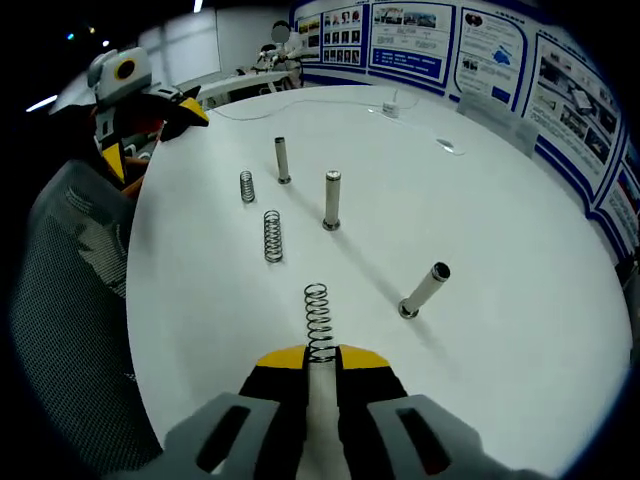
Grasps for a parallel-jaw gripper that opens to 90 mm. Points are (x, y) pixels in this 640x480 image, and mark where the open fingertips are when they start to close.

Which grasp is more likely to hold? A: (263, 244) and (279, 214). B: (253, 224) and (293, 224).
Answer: B

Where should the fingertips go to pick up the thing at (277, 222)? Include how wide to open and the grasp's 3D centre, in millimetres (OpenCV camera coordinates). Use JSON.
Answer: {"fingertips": [[245, 234], [299, 228]], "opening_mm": 52, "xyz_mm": [-48, -16, 194]}

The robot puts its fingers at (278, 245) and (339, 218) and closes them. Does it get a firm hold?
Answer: No

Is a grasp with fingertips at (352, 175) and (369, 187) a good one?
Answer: No

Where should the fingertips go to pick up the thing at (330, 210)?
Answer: [[310, 210], [352, 198]]

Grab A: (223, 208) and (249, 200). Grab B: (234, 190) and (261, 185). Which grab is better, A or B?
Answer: B

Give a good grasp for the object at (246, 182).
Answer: [[233, 191], [261, 183]]

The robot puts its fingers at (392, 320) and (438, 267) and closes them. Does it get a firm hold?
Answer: Yes

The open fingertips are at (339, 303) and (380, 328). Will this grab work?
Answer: No

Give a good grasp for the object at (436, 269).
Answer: [[396, 266], [445, 324]]

